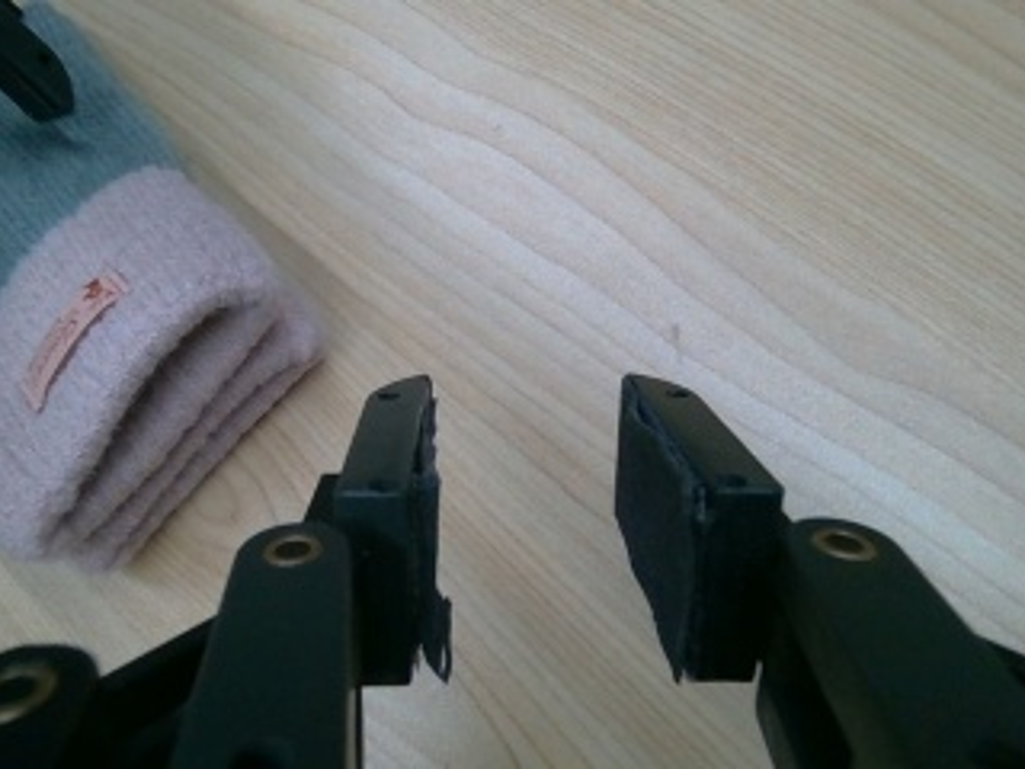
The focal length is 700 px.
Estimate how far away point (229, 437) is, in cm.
16.6
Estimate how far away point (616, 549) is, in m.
0.16
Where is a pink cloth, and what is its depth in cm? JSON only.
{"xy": [68, 475], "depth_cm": 13.6}
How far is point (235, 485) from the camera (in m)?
0.17
